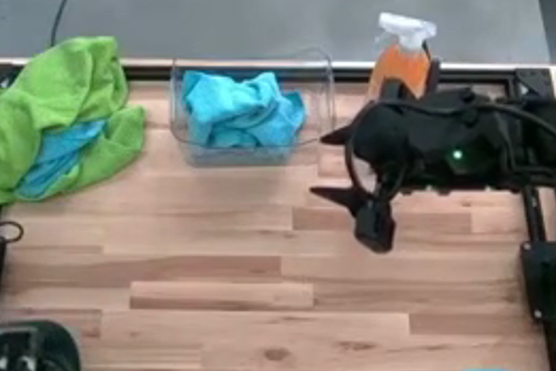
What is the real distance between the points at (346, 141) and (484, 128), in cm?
21.2
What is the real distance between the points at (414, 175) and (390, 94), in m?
0.094
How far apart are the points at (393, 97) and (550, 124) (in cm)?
16.3
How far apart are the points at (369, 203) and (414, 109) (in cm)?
13.4
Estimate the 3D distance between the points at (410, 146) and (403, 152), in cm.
1.2
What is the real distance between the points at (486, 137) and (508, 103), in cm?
6.6
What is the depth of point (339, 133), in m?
0.751
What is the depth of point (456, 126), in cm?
57.2
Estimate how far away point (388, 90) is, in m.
0.713
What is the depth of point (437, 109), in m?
0.588
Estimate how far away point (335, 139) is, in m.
0.762
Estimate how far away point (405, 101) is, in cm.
71.7
